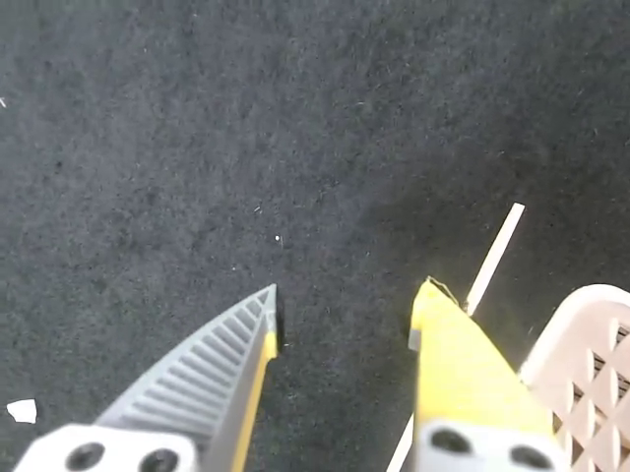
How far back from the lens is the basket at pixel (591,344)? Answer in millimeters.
187 mm
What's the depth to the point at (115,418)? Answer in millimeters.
83 mm
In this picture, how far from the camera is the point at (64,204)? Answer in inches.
7.8 in
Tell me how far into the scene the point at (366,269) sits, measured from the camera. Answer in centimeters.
20.4 cm
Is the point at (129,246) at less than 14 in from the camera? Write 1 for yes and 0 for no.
1
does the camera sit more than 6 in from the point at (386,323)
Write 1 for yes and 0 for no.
1
